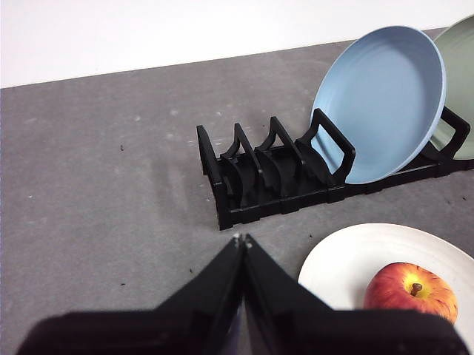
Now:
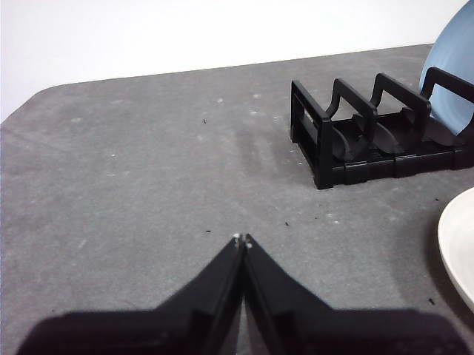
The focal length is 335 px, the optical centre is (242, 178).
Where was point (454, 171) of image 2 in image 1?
[329, 205]
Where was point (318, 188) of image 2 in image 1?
[220, 228]
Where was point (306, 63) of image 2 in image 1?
[224, 66]
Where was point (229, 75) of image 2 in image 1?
[148, 81]
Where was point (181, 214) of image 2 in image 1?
[98, 266]
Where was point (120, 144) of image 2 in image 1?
[36, 182]
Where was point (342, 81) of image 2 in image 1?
[241, 126]
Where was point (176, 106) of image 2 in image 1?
[93, 126]
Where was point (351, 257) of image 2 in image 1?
hidden
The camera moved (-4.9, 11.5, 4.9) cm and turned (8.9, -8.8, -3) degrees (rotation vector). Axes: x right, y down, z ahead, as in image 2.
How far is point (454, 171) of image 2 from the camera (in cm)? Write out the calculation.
In image 1: (329, 205)
Lens distortion: small
Corrected for the turn = (329, 205) rotated by (-8.9, 8.8, 3) degrees = (387, 268)
Shift in y = 268 - 171 = 97 px
Pixels from centre = 268 - 178 = 90 px
Depth = (focal length · move down - pixels from centre · move ahead) / shift = (335 · 11.5 - 90 · 4.9) / 97 = (3852.5 - 441) / 97 = 3411.5 / 97 = 35.2 cm
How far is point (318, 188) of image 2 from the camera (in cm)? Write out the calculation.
In image 1: (220, 228)
Lens distortion: small
Corrected for the turn = (220, 228) rotated by (-8.9, 8.8, 3) degrees = (268, 283)
Shift in y = 283 - 188 = 95 px
Pixels from centre = 283 - 178 = 105 px
Depth = (focal length · move down - pixels from centre · move ahead) / shift = (335 · 11.5 - 105 · 4.9) / 95 = (3852.5 - 514.5) / 95 = 3338 / 95 = 35.1 cm
